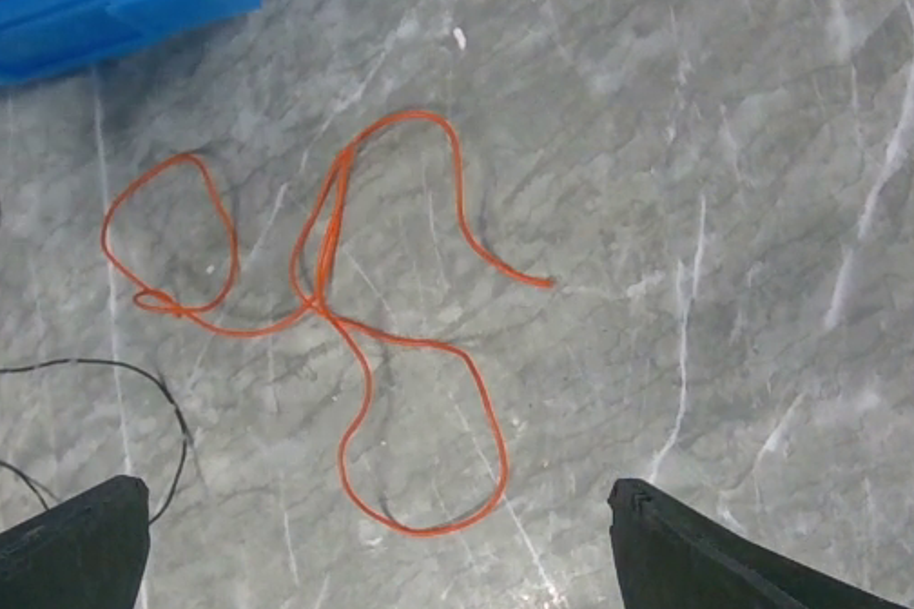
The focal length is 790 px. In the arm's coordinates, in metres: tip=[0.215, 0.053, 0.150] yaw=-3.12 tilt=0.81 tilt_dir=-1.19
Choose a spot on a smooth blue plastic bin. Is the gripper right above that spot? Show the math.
Smooth blue plastic bin: pixel (82, 11)
Going straight down, the gripper lands at: (529, 397)
Offset right in the image ≈ -0.139 m
Offset up in the image ≈ 0.131 m
Image right, in the arm's axes = (cos(yaw), sin(yaw)) = (cos(-3.12), sin(-3.12)) = (-1.000, -0.022)
Image up, in the arm's axes = (-sin(yaw), cos(yaw)) = (0.022, -1.000)
Move = offset right × image right + offset up × image up = -0.139 × (-1.000, -0.022) + 0.131 × (0.022, -1.000) = (0.142, -0.128) m
Target = tip + move = (0.215, 0.053) + (0.142, -0.128) = (0.357, -0.075) m
Length of the move = √(0.142² + (-0.128)²) = 0.191 m
Lined up (within 0.02 m)? 0.191 ≥ 0.02, so no
